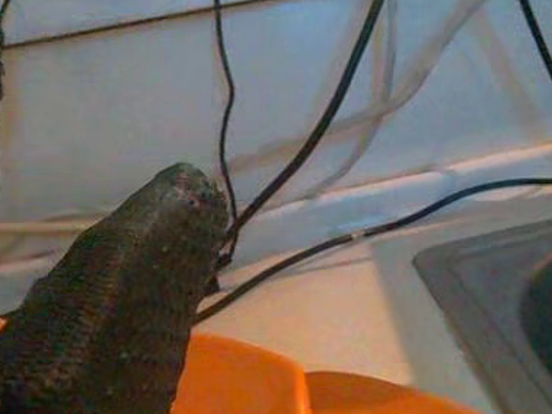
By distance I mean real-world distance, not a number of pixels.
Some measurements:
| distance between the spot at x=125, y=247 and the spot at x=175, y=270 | 0.5 inches |
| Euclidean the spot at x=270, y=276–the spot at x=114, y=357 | 15.4 inches |
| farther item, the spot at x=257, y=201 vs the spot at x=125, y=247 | the spot at x=257, y=201 |
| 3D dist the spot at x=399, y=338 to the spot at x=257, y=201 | 5.2 inches |
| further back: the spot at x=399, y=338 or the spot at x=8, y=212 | the spot at x=8, y=212 |
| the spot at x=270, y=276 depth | 18.1 inches |
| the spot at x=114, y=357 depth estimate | 2.7 inches |
